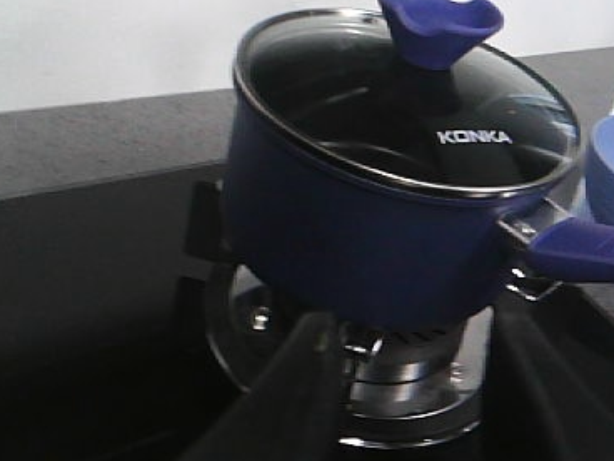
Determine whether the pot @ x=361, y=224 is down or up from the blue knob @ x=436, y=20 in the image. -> down
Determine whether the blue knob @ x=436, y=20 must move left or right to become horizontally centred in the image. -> left
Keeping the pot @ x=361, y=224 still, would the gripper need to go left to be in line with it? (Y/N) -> Y
